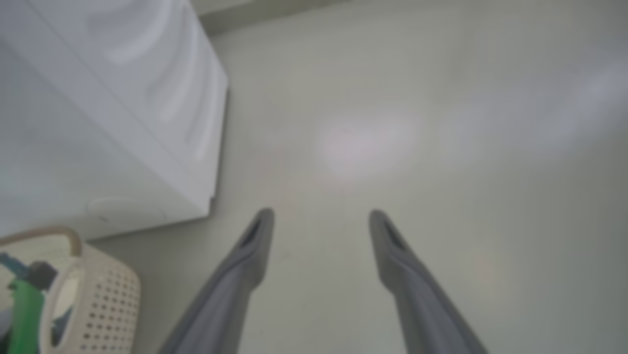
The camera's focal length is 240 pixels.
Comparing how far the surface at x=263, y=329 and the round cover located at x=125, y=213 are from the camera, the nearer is the surface at x=263, y=329.
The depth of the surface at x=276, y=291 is 13.2 inches.
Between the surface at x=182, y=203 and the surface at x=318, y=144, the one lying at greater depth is the surface at x=318, y=144.
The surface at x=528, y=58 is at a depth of 18.5 inches.
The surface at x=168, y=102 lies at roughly 13.6 inches from the camera.
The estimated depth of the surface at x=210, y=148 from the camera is 17.6 inches.
